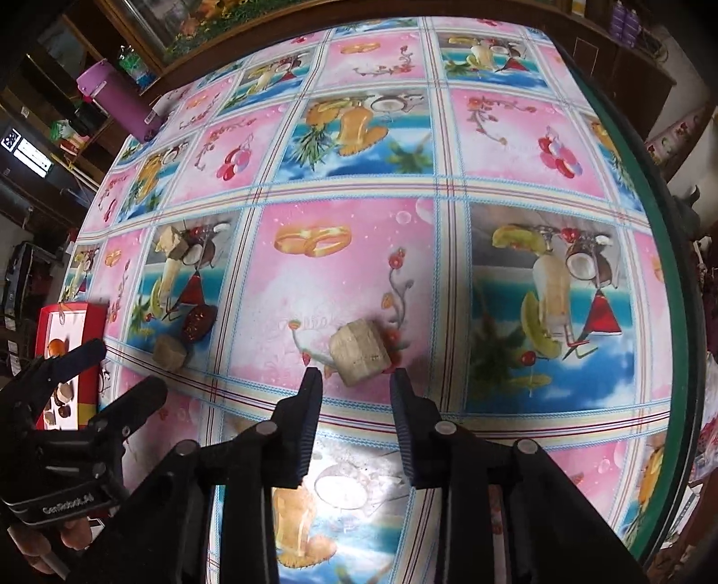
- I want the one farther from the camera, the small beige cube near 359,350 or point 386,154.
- Point 386,154
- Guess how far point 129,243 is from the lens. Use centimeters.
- 23.9 centimeters
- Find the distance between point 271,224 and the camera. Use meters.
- 0.187 meters
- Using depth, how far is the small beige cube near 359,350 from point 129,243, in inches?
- 12.1 inches
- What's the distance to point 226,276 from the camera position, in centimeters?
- 18.4 centimeters
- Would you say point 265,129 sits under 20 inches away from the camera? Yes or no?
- Yes
